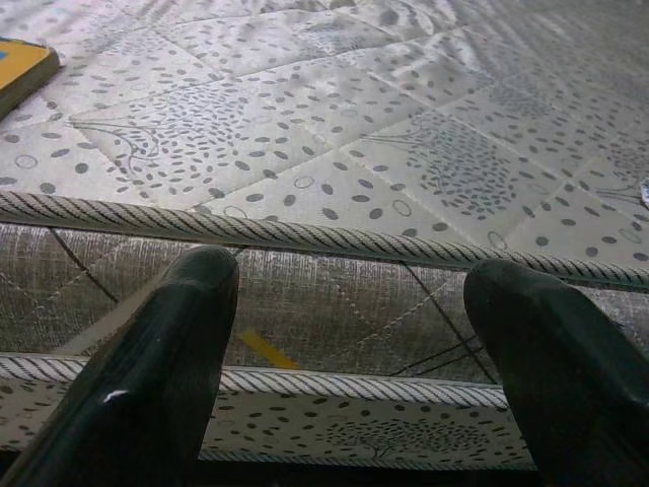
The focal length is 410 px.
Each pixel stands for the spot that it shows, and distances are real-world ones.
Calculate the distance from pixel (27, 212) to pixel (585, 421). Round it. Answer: It comes to 19 cm.
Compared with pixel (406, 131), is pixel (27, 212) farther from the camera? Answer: No.
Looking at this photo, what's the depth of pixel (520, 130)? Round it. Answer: Somewhere near 29 cm.
